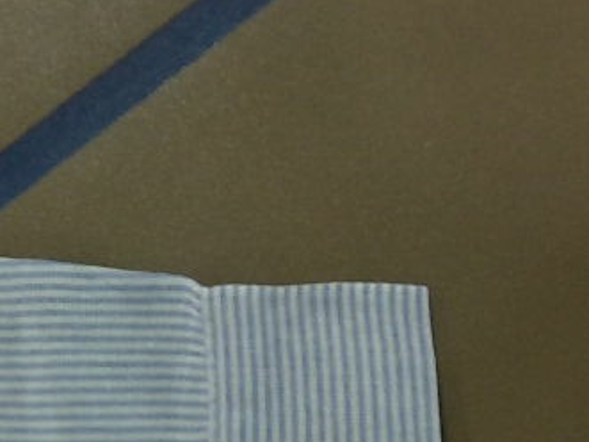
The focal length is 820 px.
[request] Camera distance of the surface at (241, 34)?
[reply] about 6.8 inches
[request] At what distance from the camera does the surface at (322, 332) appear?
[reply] about 6.3 inches
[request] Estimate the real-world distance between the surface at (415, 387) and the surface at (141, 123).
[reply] about 3.0 inches
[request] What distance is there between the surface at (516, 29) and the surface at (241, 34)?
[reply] about 2.2 inches
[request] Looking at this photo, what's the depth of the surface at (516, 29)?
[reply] about 6.7 inches
